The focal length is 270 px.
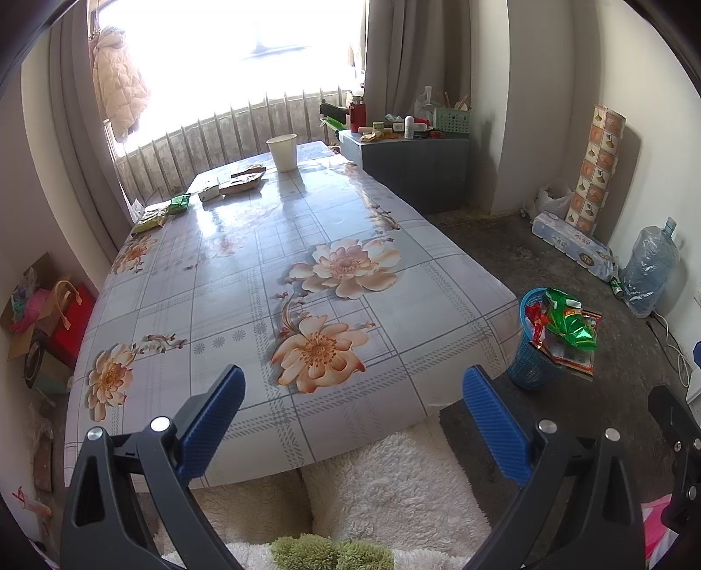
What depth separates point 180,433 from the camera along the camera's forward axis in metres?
0.062

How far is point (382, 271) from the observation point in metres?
0.303

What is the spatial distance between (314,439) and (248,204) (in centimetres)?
44.3

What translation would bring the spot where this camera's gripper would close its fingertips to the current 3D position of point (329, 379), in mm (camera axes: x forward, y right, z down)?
(85, -17, 36)

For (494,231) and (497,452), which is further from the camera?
(494,231)

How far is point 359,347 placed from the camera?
0.774 feet

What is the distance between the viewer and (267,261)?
33.8 cm

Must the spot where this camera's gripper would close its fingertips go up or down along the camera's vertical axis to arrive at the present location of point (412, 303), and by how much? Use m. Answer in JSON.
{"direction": "up", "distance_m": 0.026}

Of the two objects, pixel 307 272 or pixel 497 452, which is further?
pixel 307 272

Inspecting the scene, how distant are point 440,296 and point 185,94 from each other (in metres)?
2.202

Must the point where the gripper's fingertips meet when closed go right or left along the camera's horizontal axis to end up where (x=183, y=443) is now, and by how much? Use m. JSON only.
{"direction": "left", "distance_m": 0.048}

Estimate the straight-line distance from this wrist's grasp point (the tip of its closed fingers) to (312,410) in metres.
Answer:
0.094

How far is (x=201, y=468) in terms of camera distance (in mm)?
63

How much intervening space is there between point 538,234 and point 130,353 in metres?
1.536

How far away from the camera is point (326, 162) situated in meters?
0.608

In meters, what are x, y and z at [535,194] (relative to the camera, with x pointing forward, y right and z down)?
(1.231, 1.087, -0.586)

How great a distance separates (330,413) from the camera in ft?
0.651

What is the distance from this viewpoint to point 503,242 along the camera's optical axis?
1.075 m

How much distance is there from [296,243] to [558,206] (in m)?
1.469

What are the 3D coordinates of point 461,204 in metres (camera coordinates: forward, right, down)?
(1.281, 0.585, -0.475)

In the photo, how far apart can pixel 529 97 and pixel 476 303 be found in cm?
131.3

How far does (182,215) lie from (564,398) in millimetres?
1073

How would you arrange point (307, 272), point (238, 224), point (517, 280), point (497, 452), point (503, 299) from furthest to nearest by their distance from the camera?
point (517, 280), point (238, 224), point (307, 272), point (503, 299), point (497, 452)

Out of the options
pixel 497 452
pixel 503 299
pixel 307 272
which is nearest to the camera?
pixel 497 452

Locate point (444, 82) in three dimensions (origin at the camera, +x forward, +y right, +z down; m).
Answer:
(1.080, 0.525, -1.173)

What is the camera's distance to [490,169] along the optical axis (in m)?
1.120

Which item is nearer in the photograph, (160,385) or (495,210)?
(160,385)
